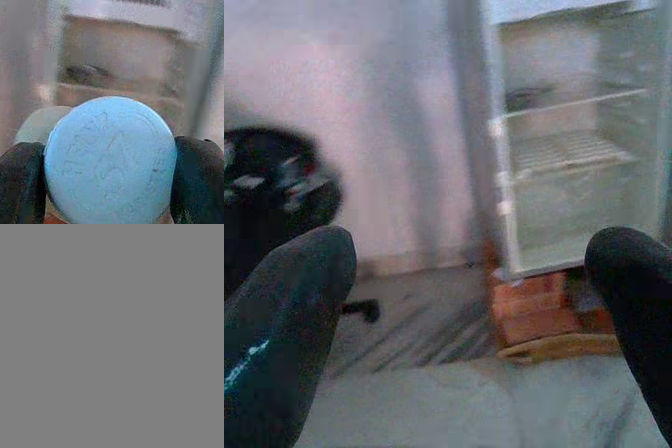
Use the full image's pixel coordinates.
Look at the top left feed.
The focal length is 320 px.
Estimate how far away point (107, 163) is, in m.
0.089
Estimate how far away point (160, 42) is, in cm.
101.0
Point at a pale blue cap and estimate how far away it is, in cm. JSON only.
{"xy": [110, 165], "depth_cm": 8.9}
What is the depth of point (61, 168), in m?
0.089
